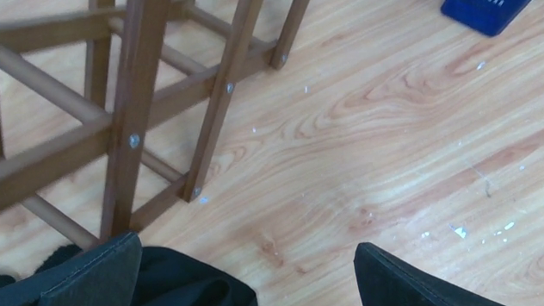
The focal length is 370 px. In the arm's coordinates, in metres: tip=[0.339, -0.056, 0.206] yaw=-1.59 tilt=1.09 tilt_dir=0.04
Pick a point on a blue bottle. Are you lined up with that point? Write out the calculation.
Blue bottle: pixel (484, 9)
Where the gripper would land if lowered vertically: (274, 265)
Offset right in the image ~ 0.189 m
Offset up in the image ~ 0.226 m
Image right, in the arm's axes = (cos(yaw), sin(yaw)) = (cos(-1.59), sin(-1.59)) = (-0.019, -1.000)
Image up, in the arm's axes = (-sin(yaw), cos(yaw)) = (1.000, -0.019)
Move = offset right * image right + offset up * image up = 0.189 * (-0.019, -1.000) + 0.226 * (1.000, -0.019) = (0.222, -0.193) m
Target = tip + move = (0.339, -0.056) + (0.222, -0.193) = (0.561, -0.249) m
Distance to move = sqrt(0.222**2 + (-0.193)**2) = 0.294 m
Lined up (within 0.02 m)? 0.294 >= 0.02, so no
